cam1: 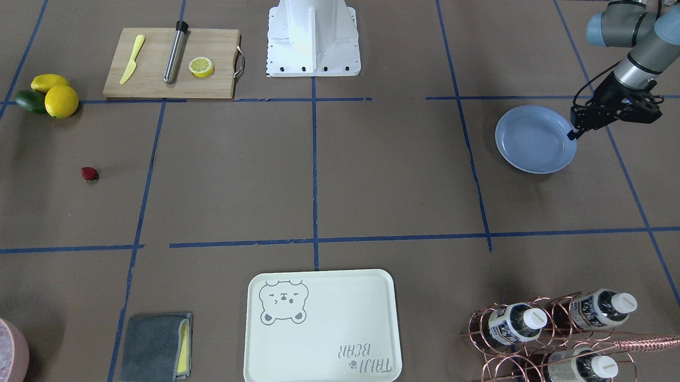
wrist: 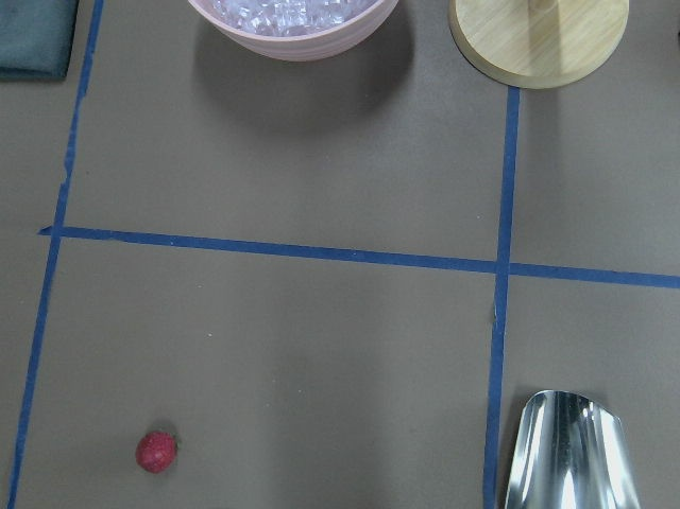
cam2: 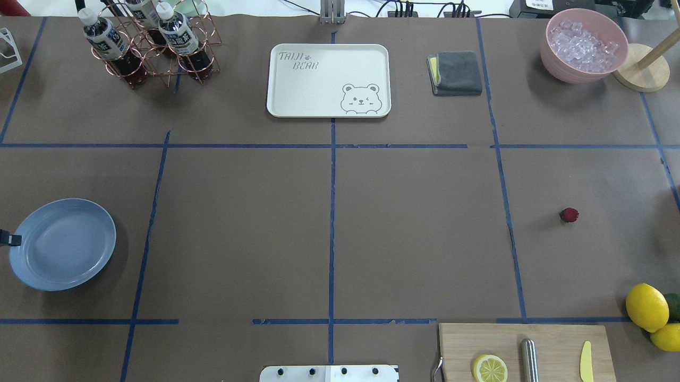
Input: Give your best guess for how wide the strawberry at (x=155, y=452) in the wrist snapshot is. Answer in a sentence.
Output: A grasp on the strawberry at (x=155, y=452) in the wrist snapshot requires a jaw opening of about 3.2 centimetres.
